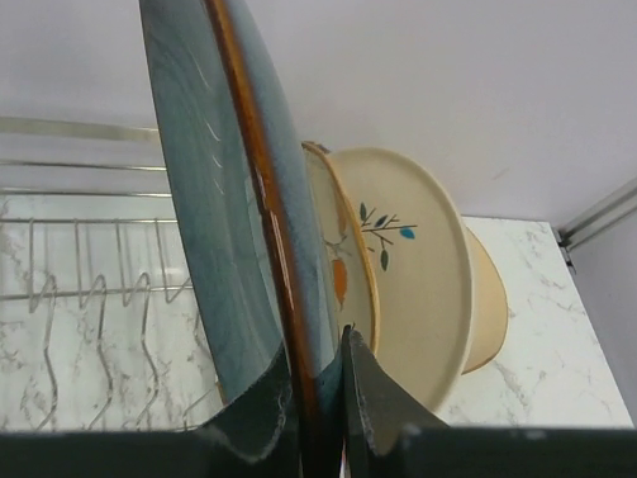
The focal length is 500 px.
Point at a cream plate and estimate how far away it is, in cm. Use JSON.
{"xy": [412, 226], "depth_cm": 30.3}
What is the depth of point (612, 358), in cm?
65.1
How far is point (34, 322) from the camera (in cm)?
35.7
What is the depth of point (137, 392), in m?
0.365
